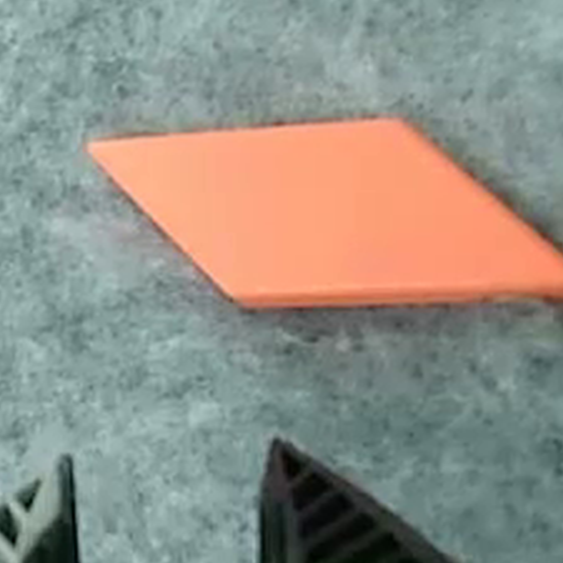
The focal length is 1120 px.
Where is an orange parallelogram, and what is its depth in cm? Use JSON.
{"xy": [341, 213], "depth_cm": 14.9}
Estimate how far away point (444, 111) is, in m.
0.155
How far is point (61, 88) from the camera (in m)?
0.175
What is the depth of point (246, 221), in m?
0.153
